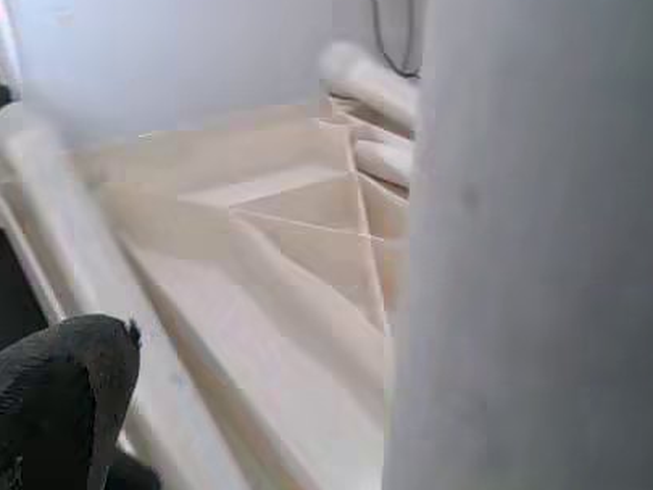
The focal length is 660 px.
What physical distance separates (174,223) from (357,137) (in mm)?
174

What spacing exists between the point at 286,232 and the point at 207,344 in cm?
10.2

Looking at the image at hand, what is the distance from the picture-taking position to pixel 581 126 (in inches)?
2.62

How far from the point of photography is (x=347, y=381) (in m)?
0.27

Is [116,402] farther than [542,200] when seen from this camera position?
Yes

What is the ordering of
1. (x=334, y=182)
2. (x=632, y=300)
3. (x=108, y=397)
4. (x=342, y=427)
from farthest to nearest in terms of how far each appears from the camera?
(x=334, y=182)
(x=342, y=427)
(x=108, y=397)
(x=632, y=300)

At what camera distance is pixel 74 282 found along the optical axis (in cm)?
30.3

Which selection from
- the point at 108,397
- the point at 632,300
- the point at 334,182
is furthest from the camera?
the point at 334,182

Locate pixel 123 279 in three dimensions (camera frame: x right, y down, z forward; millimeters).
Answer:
(-97, 17, 312)

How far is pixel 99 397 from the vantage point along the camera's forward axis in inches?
3.02

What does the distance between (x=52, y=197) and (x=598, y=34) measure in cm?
34.0

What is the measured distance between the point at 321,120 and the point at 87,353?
1.616 feet

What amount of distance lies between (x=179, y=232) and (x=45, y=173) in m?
0.08

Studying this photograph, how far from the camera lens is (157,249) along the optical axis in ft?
1.26

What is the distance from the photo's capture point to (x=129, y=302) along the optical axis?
0.30 m

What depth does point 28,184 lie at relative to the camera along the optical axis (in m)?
0.38

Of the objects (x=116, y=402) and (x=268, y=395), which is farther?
(x=268, y=395)

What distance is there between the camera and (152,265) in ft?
1.20

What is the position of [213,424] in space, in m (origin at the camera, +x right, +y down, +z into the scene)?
(-0.042, 0.067, 0.242)

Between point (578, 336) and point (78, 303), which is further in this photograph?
point (78, 303)

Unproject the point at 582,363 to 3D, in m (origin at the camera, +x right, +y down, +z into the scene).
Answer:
(0.019, 0.009, 0.051)

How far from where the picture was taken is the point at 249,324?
1.027 ft
